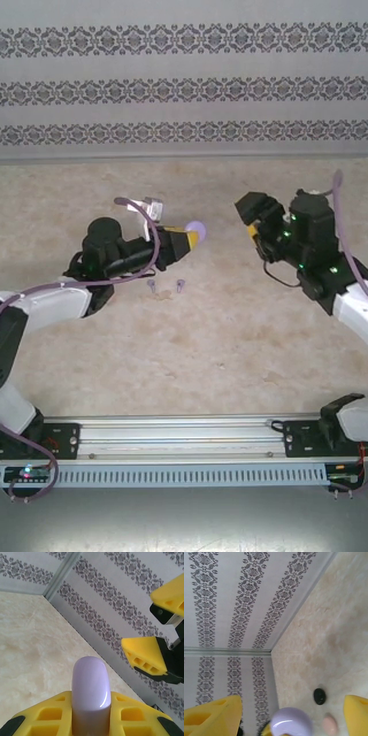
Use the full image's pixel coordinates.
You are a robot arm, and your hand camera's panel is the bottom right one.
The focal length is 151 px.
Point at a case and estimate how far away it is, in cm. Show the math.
Position in the image: (291, 723)
Opposite edges: (270, 721), (310, 721)
Span in the image = 310 - 270 = 40 px
Physical span ≈ 4.5 cm
Depth = focal length · physical span / span in the image = 151 · 4.5 / 40 = 17.0 cm
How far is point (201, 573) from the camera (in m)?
0.445
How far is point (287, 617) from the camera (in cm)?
70.6
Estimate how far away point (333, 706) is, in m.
0.417
